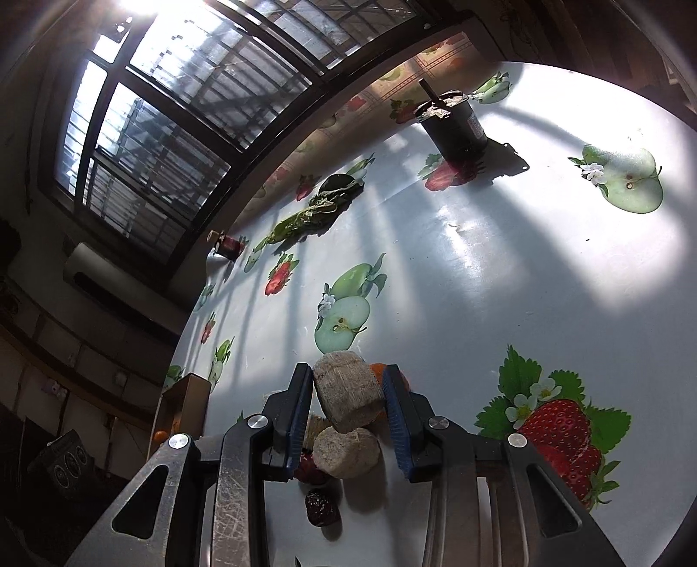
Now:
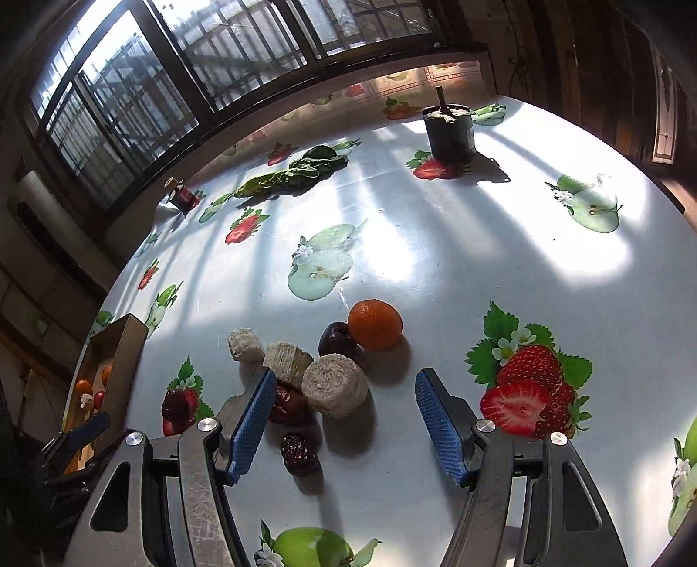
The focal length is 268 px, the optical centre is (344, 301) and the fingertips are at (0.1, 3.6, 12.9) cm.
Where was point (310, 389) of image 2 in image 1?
[318, 458]
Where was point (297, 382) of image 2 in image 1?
[312, 447]
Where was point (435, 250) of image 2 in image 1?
[450, 284]
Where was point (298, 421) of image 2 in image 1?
[318, 480]
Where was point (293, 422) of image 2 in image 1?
[314, 481]
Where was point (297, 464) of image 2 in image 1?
[316, 518]
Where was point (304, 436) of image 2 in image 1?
[325, 492]
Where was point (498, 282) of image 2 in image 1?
[519, 318]
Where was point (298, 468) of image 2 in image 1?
[317, 521]
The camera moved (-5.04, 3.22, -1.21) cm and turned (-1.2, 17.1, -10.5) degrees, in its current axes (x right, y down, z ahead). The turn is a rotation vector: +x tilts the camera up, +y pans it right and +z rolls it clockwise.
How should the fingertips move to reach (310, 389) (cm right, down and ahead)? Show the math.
Same point in image 1: (318, 458)
Lens distortion: large, but it mostly cancels out here
Without the rotation = (318, 458) rotated by (1.2, -17.1, 10.5) degrees = (202, 449)
Disparity in x = 202 - 310 = -108 px
Pixels from centre = 202 - 344 = -142 px
Depth = (focal length * move right - pixels from centre * move ahead) / disparity = (268 * (-5.04) - (-142) * (-1.21)) / (-108) = (-1350.72 - 171.82) / (-108) = -1522.54 / (-108) = 14.1 cm
Right of the camera ≈ -1.9 cm
Down from the camera ≈ 4.9 cm
Offset = (right, down, depth) - fingertips = (-1.9, 4.9, 14.1) - (0.1, 3.6, 12.9) = (-2.0, 1.3, 1.2) cm
Between the fingers? maybe
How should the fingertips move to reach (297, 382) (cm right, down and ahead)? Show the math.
Same point in image 1: (312, 447)
Lens distortion: large, but it mostly cancels out here
Without the rotation = (312, 447) rotated by (1.2, -17.1, 10.5) degrees = (197, 437)
Disparity in x = 197 - 297 = -100 px
Pixels from centre = 197 - 344 = -147 px
Depth = (focal length * move right - pixels from centre * move ahead) / disparity = (268 * (-5.04) - (-147) * (-1.21)) / (-100) = (-1350.72 - 177.87) / (-100) = -1528.59 / (-100) = 15.3 cm
Right of the camera ≈ -2.8 cm
Down from the camera ≈ 4.8 cm
Offset = (right, down, depth) - fingertips = (-2.8, 4.8, 15.3) - (0.1, 3.6, 12.9) = (-2.9, 1.2, 2.4) cm
Between the fingers? no
